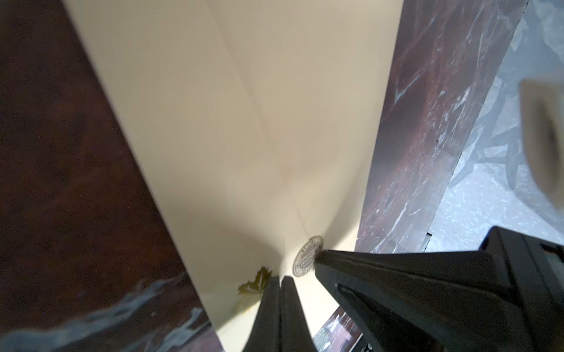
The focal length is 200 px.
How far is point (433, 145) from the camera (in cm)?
21.6
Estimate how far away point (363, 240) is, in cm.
17.3
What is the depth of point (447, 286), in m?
0.08
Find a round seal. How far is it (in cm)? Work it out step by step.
Location: (304, 259)
Opposite edges: (297, 276), (317, 236)
Apparent size = sqrt((317 - 297)**2 + (276 - 236)**2) = 45 px
Physical size ~ 2.4 cm
Distance = focal length * physical size / apparent size = 200 * 2.4 / 45 = 10.7 cm
